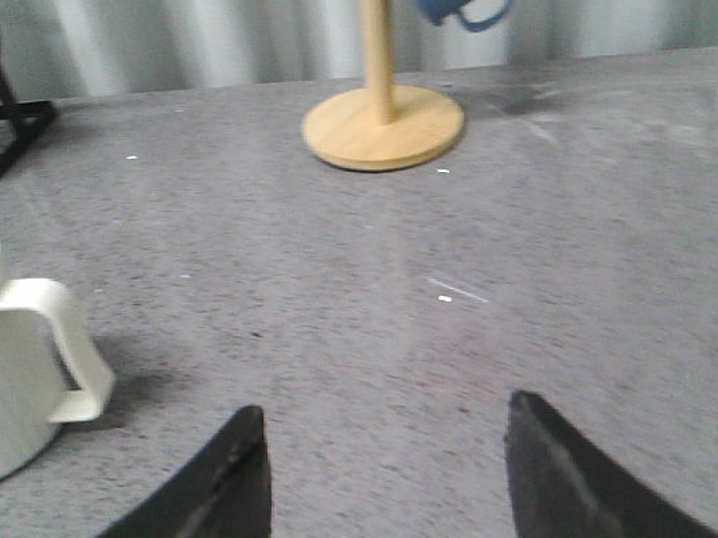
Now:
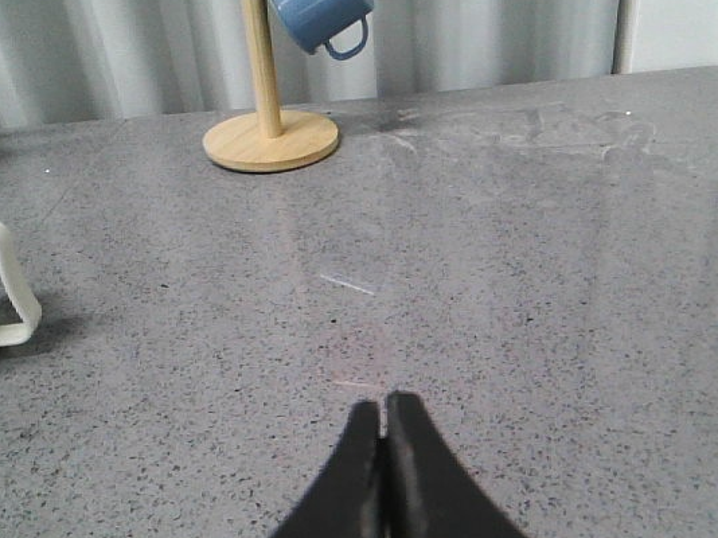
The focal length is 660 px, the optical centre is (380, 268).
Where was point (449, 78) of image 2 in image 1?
[596, 41]
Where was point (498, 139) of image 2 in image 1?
[664, 131]
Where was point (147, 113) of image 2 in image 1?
[241, 82]
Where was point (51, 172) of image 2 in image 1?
[137, 159]
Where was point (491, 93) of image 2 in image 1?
[651, 62]
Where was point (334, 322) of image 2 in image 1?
[466, 414]
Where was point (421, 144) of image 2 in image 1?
[565, 135]
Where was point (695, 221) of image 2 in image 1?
out of view
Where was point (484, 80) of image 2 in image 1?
[641, 43]
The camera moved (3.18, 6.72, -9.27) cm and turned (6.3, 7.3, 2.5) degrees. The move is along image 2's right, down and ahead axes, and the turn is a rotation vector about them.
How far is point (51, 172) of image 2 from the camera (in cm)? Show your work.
Match in image 1: (137, 159)
Lens distortion: small
Without the rotation = (137, 159) rotated by (-6.3, -7.3, -2.5) degrees = (36, 241)
Disparity in y = 241 - 172 = 69 px
Pixels from centre = 241 - 268 = -27 px
Depth = (focal length · move down - pixels from centre · move ahead) / disparity = (660 · 6.72 - (-27) · (-9.27)) / 69 = (4435.2 - 250.29) / 69 = 4184.91 / 69 = 60.7 cm
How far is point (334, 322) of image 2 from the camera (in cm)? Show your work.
Match in image 1: (466, 414)
Lens distortion: small
Without the rotation = (466, 414) rotated by (-6.3, -7.3, -2.5) degrees = (391, 488)
Disparity in y = 488 - 322 = 166 px
Pixels from centre = 488 - 268 = 220 px
Depth = (focal length · move down - pixels from centre · move ahead) / disparity = (660 · 6.72 - 220 · (-9.27)) / 166 = (4435.2 - (-2039.4)) / 166 = 6474.6 / 166 = 39.0 cm
